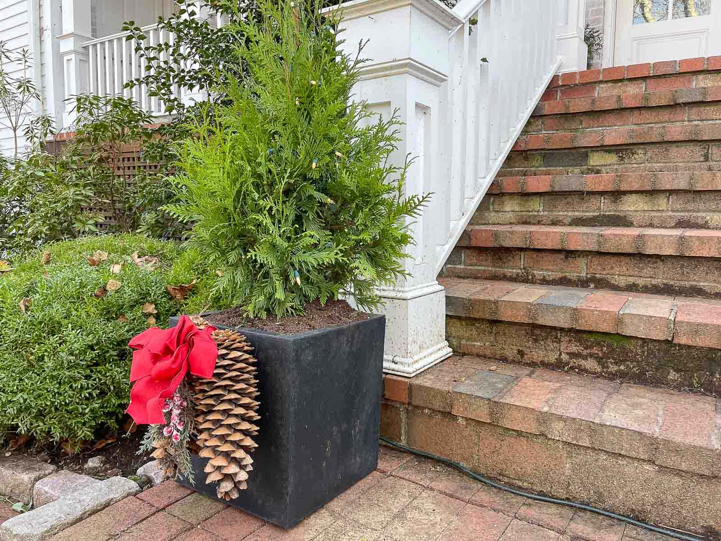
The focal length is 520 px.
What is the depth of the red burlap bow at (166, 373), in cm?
122.9
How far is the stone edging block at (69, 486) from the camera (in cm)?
170.5
